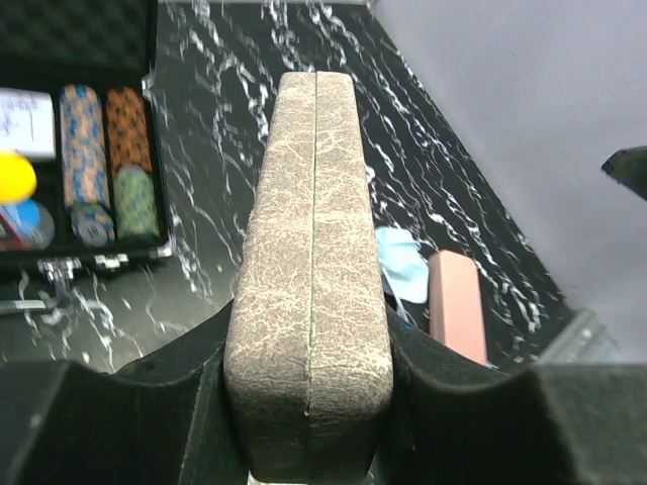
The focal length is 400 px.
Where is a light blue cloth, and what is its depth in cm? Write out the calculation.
Location: (405, 270)
Opposite edges: (398, 229), (409, 301)
Size in the image = sqrt((409 - 398)^2 + (301 - 229)^2) = 73 px
Physical size ≈ 10.9 cm
Depth = focal length * physical size / size in the image = 400 * 10.9 / 73 = 59.7 cm
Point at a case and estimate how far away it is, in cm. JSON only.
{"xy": [95, 44], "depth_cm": 42.2}
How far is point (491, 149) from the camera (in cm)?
74.5
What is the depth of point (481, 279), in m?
0.626
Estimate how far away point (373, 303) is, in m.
0.084
